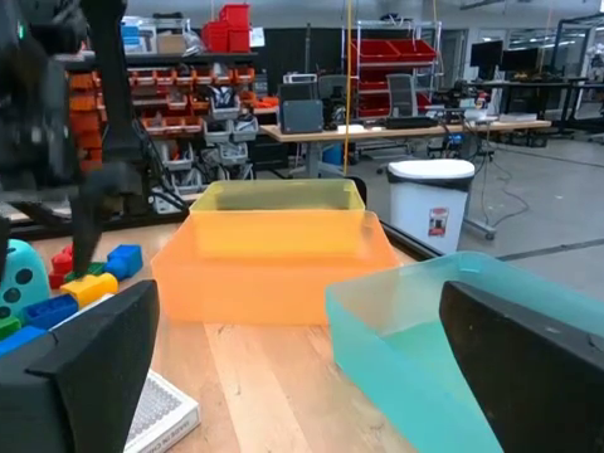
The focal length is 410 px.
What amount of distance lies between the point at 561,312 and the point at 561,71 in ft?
19.497

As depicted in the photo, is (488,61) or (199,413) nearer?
(199,413)

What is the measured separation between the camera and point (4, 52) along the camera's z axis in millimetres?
269

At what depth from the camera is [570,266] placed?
2461 mm

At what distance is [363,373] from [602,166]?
5.496 metres

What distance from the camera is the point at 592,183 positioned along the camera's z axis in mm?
4140

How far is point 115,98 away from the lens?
1.954ft

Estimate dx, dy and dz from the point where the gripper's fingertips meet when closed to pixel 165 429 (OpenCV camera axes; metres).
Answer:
(-0.092, 0.117, 0.154)

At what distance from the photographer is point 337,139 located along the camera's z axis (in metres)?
2.334

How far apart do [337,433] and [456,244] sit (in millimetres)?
2154

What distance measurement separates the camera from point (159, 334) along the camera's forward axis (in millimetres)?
396

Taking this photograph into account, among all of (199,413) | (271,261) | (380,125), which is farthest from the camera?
(380,125)

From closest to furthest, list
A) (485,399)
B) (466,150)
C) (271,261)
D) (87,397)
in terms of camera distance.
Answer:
(87,397) → (485,399) → (271,261) → (466,150)

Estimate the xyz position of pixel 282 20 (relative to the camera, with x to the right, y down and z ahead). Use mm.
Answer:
(-218, -2215, 4392)

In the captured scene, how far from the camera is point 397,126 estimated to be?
2.559 metres

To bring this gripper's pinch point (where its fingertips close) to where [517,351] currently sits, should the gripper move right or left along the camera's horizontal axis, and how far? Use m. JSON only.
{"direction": "right", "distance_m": 0.042}

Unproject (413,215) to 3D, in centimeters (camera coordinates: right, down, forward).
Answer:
(57.4, -5.6, 218.9)

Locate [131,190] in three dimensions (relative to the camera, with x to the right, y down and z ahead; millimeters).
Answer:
(-157, -33, 363)

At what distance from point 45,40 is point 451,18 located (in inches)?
216.71

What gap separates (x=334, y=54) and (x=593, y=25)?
307.5 centimetres

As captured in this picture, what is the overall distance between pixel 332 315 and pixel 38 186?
27.3 cm

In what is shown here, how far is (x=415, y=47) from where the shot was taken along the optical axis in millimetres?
4666

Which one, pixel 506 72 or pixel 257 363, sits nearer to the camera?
pixel 257 363

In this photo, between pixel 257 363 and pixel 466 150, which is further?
pixel 466 150

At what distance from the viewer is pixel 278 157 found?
4.025m

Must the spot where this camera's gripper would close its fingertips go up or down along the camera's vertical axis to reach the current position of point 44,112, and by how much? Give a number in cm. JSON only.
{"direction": "up", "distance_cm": 11.3}

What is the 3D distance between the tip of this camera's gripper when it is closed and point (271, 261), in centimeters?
45.8
